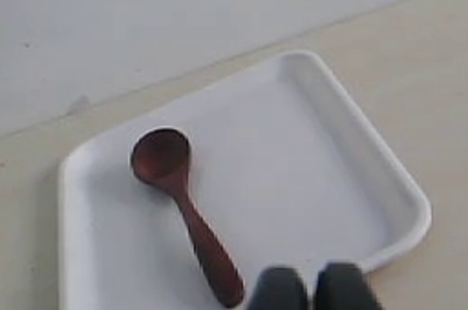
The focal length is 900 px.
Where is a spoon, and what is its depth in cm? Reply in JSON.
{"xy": [161, 155], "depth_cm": 57.2}
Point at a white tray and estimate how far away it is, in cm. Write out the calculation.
Pixel: (300, 186)
Edges: (61, 286), (377, 133)
Apparent span = sqrt((377 - 61)^2 + (286 - 133)^2) = 351 px
True span ≈ 19.5 cm
Depth = focal length * true span / apparent span = 900 * 19.5 / 351 = 50.0 cm
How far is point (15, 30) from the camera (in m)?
0.677
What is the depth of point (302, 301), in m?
0.103
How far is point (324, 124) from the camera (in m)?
0.566
